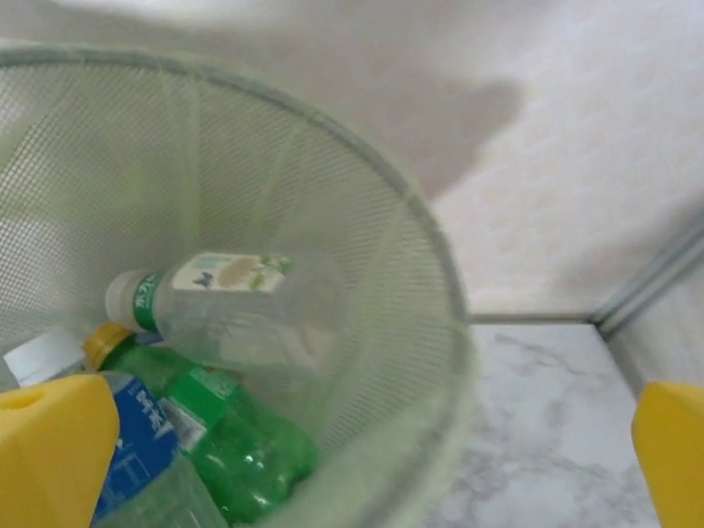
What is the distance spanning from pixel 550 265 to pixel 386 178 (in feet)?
1.257

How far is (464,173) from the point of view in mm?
439

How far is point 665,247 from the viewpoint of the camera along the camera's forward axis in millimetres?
623

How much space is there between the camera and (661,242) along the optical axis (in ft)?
2.005

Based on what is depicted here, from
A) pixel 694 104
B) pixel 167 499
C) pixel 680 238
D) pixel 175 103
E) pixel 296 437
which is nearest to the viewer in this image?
pixel 167 499

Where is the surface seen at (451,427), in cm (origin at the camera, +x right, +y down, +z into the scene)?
(3.6, 5.8, 18.6)

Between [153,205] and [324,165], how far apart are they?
121 mm

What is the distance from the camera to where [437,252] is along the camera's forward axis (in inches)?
9.91

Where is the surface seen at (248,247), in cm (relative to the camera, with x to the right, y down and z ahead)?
(-7.0, -1.1, 35.6)

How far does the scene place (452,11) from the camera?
318 mm

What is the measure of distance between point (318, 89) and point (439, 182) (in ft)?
0.478

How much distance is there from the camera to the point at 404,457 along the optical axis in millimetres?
174

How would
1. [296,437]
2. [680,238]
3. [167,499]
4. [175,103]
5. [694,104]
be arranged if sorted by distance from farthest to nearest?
[680,238] → [694,104] → [296,437] → [175,103] → [167,499]

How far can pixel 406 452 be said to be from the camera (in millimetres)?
176

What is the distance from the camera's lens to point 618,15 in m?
0.345

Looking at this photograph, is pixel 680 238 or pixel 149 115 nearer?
pixel 149 115

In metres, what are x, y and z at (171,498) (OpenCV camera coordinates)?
(-0.092, 0.119, 0.268)

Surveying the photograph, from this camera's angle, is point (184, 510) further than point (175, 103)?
No

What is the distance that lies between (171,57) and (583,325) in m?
0.618

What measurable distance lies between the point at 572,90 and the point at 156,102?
302 millimetres

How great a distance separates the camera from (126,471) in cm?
25.2

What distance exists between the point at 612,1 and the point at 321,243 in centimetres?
25.6

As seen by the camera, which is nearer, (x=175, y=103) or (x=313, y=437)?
(x=175, y=103)
